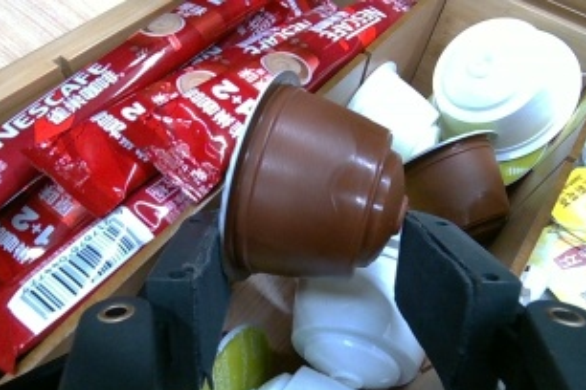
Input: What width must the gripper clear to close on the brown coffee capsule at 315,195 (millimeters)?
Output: 37 mm
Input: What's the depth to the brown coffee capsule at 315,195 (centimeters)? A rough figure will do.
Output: 8 cm
